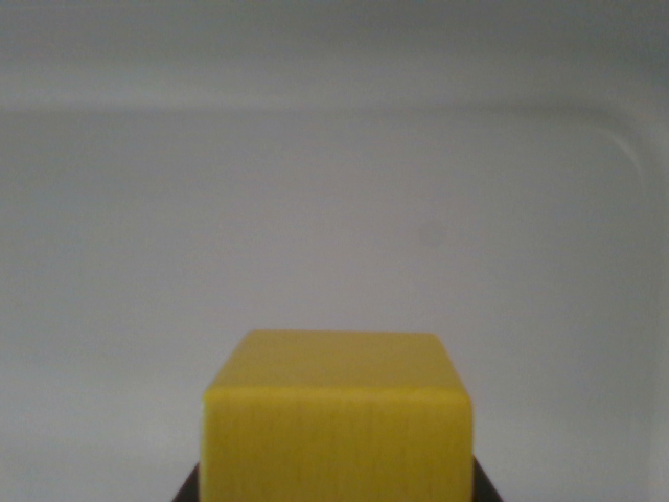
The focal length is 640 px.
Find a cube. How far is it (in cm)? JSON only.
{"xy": [317, 415], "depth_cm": 9.2}
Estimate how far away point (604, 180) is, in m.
0.332
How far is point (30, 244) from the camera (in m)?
0.349
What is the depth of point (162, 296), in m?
0.349
